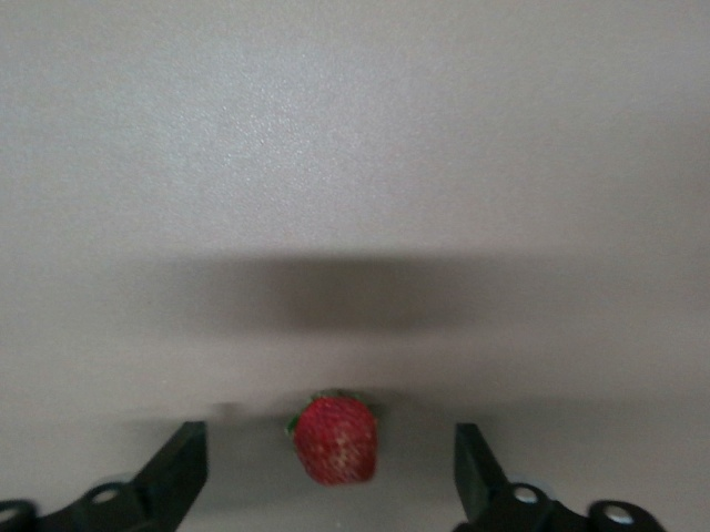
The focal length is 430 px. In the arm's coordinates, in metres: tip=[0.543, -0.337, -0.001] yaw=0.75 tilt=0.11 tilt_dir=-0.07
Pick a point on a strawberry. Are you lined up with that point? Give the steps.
Strawberry: pixel (334, 440)
Going straight down, the gripper lands at: (331, 433)
Gap right in the image ≈ 0.001 m
Gap up in the image ≈ 0.004 m
Image right, in the arm's axes = (cos(yaw), sin(yaw)) = (cos(0.75), sin(0.75)) = (0.732, 0.682)
Image up, in the arm's axes = (-sin(yaw), cos(yaw)) = (-0.682, 0.732)
Move = gap right * image right + gap up * image up = 0.001 * (0.732, 0.682) + 0.004 * (-0.682, 0.732) = (-0.002, 0.004) m
New position = tip + move = (0.543, -0.337) + (-0.002, 0.004) = (0.541, -0.333) m
Length of the move = sqrt((-0.002)^2 + 0.004^2) = 0.004 m
Lined up (within 0.02 m)? 0.004 < 0.02, so yes
